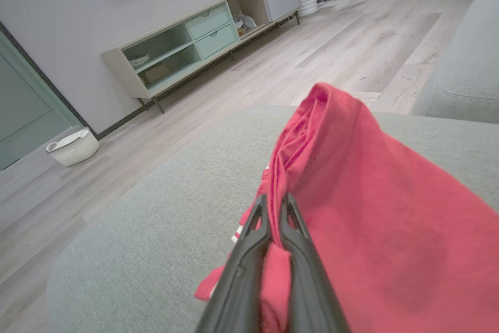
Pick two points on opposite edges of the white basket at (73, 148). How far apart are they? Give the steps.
True size ≈ 33.2 cm
Opposite edges: (53, 158), (96, 138)
Apparent size = √((96 - 53)² + (158 - 138)²) = 47 px
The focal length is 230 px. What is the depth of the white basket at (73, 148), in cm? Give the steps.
Distance = focal length × true size / apparent size = 230 × 33.2 / 47 = 162.5 cm
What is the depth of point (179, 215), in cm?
29.2
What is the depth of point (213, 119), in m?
1.442
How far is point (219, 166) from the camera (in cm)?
34.5
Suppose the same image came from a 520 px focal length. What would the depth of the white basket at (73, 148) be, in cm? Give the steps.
Distance = focal length × true size / apparent size = 520 × 33.2 / 47 = 367.3 cm
